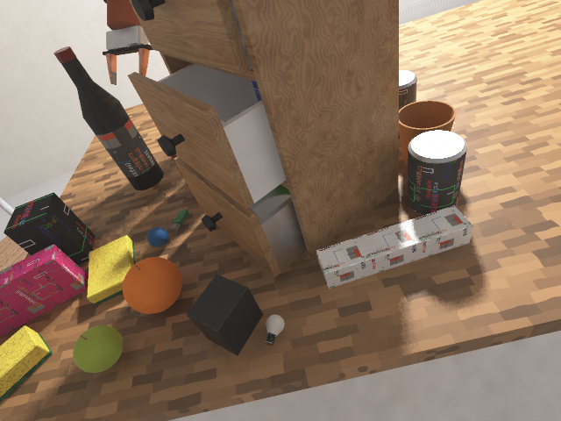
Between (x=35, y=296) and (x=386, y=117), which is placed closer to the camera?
(x=386, y=117)

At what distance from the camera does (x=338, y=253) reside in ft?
1.493

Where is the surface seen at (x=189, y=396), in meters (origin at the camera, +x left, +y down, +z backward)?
(0.111, 0.227, -0.404)

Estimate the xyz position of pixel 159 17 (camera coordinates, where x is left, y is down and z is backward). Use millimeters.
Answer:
(137, -219, -376)

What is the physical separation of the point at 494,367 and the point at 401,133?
0.980 m

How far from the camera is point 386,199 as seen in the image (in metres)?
0.556

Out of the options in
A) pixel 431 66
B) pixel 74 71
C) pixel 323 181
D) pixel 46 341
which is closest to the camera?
pixel 323 181

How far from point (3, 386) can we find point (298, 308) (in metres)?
0.422

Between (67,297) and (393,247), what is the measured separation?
540 mm

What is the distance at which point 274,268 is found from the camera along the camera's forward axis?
474mm

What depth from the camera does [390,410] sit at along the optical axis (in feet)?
3.527

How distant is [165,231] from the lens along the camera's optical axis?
0.597 metres

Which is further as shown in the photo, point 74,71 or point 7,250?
point 7,250

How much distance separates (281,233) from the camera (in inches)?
17.84

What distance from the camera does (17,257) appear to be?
1.381 meters

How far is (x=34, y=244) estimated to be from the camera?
1.882 ft

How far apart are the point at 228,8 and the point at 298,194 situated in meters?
0.212
